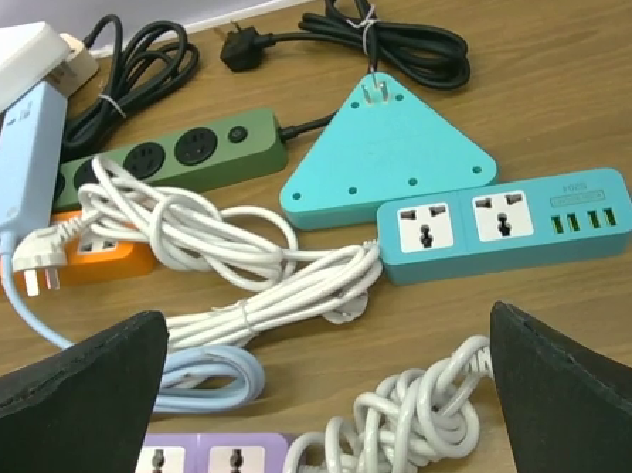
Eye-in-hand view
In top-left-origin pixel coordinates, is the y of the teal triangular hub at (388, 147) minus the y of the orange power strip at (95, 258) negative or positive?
negative
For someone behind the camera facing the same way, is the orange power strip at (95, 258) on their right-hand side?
no
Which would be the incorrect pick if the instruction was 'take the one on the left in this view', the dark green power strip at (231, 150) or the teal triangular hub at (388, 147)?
the teal triangular hub
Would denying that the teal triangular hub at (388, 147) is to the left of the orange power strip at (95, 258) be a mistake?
no
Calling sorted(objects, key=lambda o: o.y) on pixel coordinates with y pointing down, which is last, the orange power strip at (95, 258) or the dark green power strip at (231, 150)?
the orange power strip
